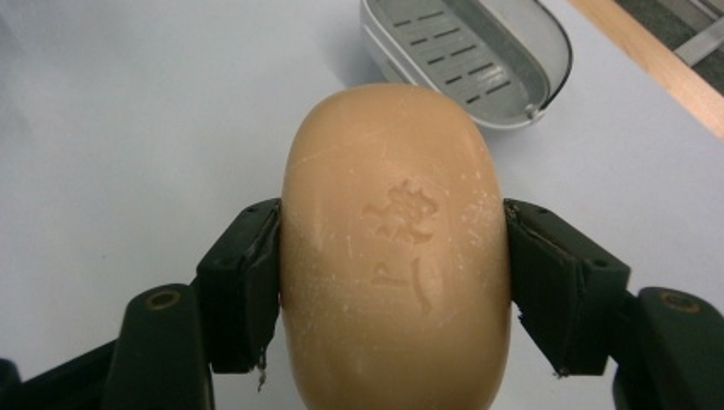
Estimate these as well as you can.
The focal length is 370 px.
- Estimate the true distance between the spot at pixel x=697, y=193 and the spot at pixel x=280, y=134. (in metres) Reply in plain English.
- Best guess: 0.278 m.
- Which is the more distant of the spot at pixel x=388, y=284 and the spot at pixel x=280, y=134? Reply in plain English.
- The spot at pixel x=280, y=134 lies farther out.
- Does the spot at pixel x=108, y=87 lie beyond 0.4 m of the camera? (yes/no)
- No
